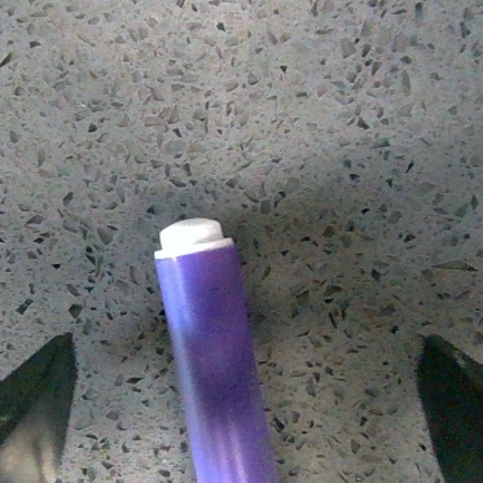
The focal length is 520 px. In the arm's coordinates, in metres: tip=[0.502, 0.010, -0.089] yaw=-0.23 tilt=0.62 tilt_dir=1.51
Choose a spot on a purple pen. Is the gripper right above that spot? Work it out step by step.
Purple pen: at (215, 385)
Spot straight below the gripper: (239, 357)
Gap right in the picture ≈ -0.005 m
Gap up in the picture ≈ -0.005 m
Picture right, in the arm's axes = (cos(yaw), sin(yaw)) = (cos(-0.23), sin(-0.23)) = (0.974, -0.228)
Picture up, in the arm's axes = (-sin(yaw), cos(yaw)) = (0.228, 0.974)
Move = gap right · picture right + gap up · picture up = -0.005 · (0.974, -0.228) + (-0.005) · (0.228, 0.974) = (-0.006, -0.004) m
New position = tip + move = (0.502, 0.010) + (-0.006, -0.004) = (0.496, 0.006) m
Distance to move = √((-0.006)² + (-0.004)²) = 0.007 m
Lined up (within 0.02 m)? 0.007 < 0.02, so yes
